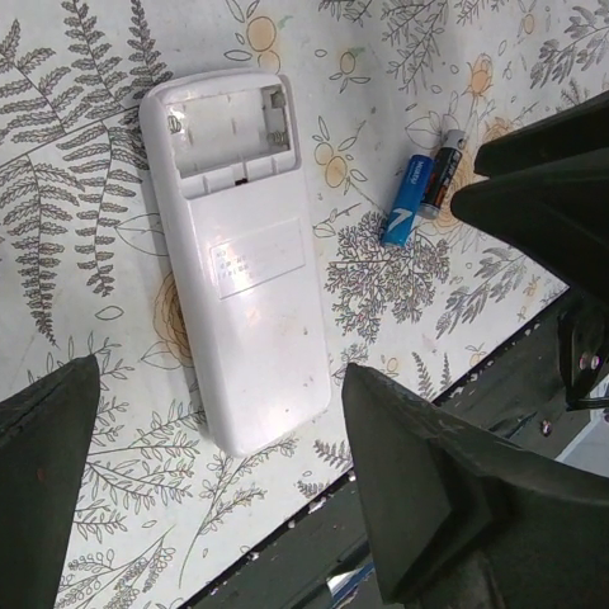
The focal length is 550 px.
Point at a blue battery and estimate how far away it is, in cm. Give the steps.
Pixel: (419, 168)
Opposite edges: (391, 245), (423, 156)
Apparent size = sqrt((423 - 391)^2 + (245 - 156)^2) = 95 px
Real size: about 4.1 cm
Depth = focal length * real size / apparent size = 550 * 4.1 / 95 = 23.7 cm
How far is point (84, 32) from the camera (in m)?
0.16
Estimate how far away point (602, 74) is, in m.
0.33
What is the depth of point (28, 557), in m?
0.10
